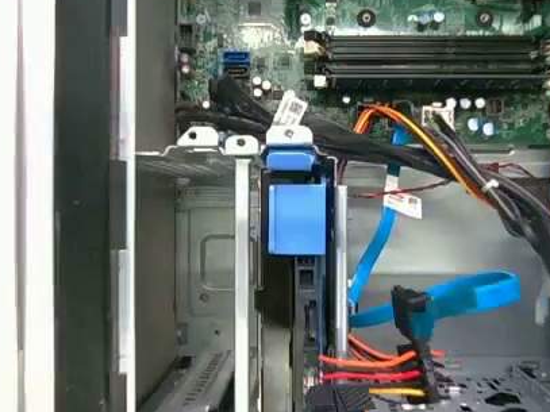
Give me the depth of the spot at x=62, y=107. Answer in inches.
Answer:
7.4
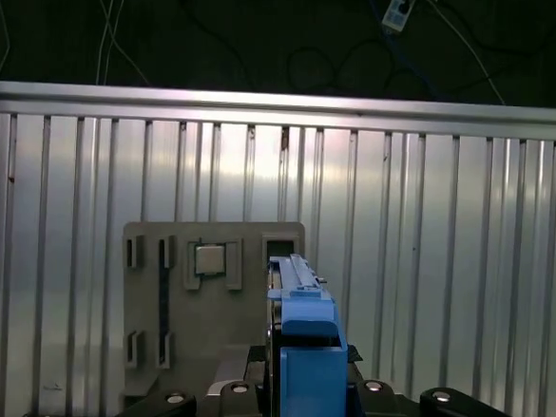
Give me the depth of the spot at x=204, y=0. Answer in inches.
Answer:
50.5
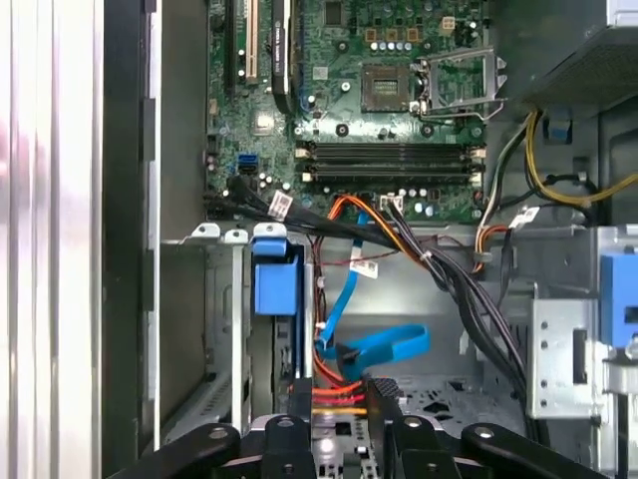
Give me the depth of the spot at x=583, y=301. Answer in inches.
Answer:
7.9
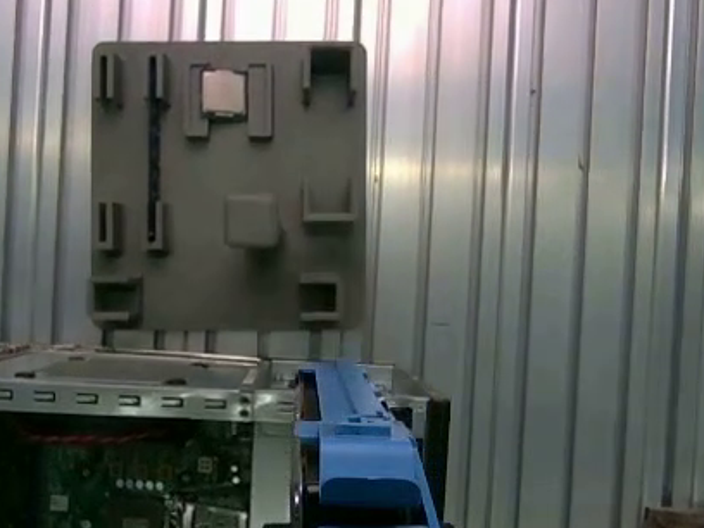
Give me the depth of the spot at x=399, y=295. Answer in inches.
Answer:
20.9
